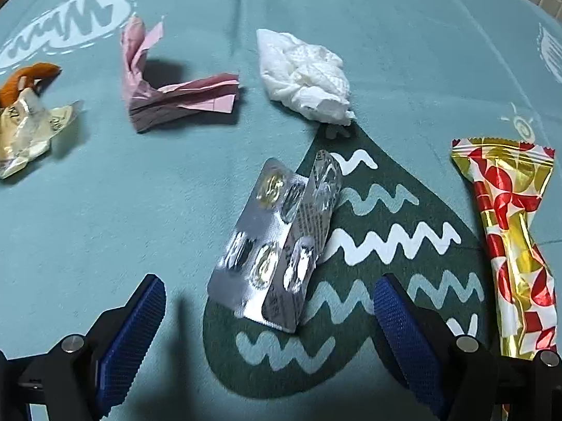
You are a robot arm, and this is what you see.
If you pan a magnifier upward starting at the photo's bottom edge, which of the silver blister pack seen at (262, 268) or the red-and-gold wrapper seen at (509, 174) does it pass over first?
the silver blister pack
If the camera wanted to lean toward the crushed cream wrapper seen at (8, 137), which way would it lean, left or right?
left
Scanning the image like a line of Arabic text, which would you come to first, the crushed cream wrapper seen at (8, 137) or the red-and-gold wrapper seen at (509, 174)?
the red-and-gold wrapper
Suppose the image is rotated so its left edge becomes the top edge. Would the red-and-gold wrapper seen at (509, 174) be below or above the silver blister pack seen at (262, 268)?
below
